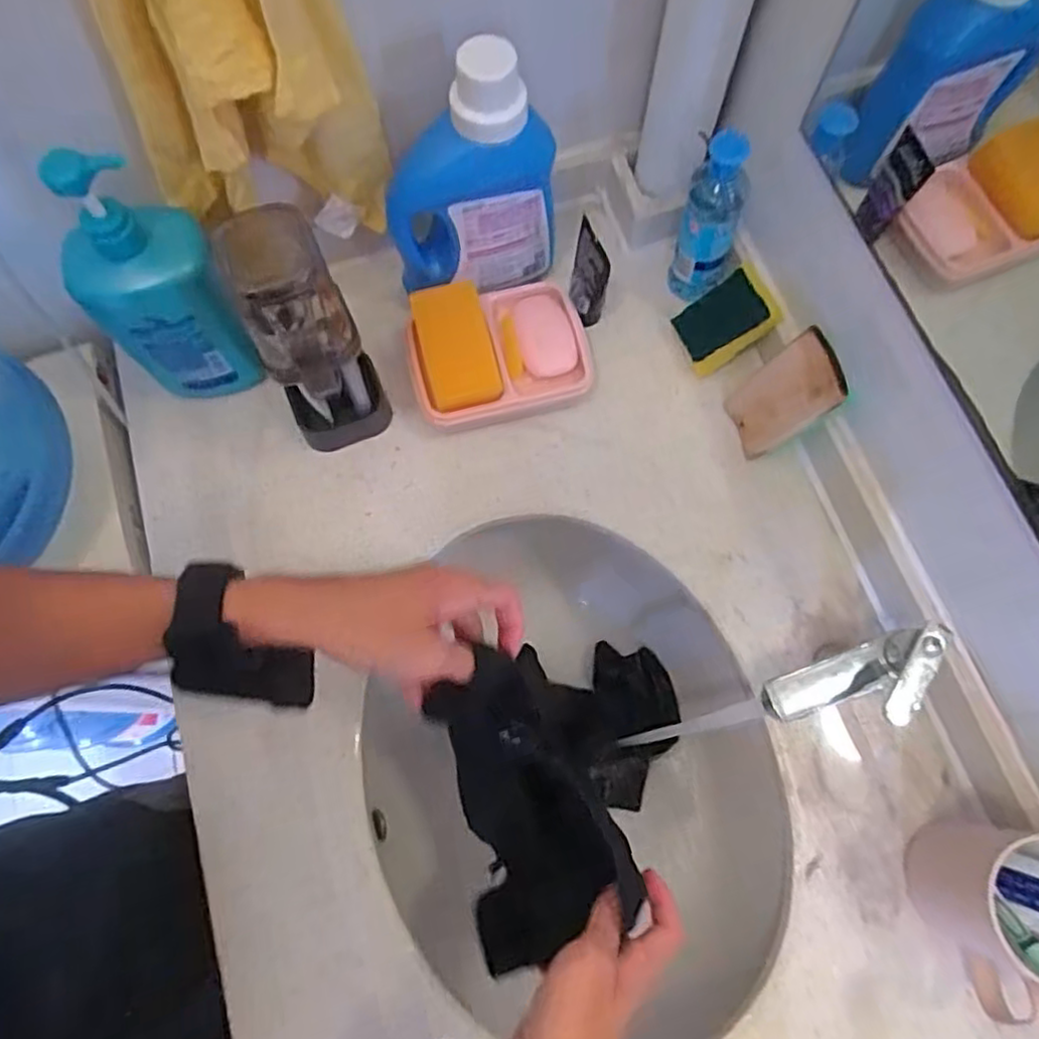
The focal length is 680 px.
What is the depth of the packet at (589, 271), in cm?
60.2
